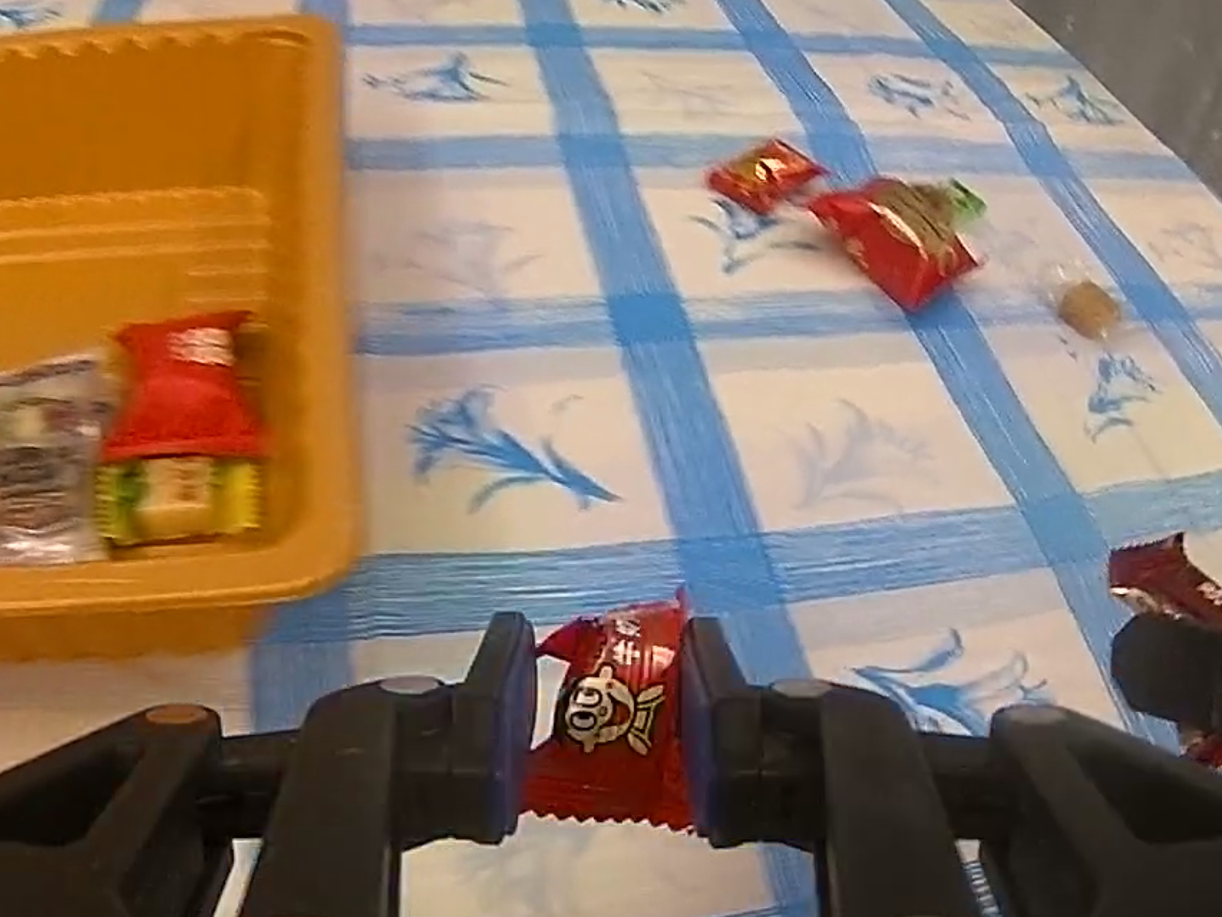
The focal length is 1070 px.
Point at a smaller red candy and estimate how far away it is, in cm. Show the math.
Position in the image: (898, 233)
Edges: (869, 181), (953, 278)
Span in the image = √((953 - 869)² + (278 - 181)²) = 128 px
Actual span ≈ 5.1 cm
Depth = focal length × actual span / span in the image = 1070 × 5.1 / 128 = 42.6 cm
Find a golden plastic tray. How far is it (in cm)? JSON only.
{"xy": [30, 194], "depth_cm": 38.7}
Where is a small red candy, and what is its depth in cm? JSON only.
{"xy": [611, 751], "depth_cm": 13.5}
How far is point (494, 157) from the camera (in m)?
0.446
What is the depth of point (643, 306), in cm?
38.9
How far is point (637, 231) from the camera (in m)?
0.420
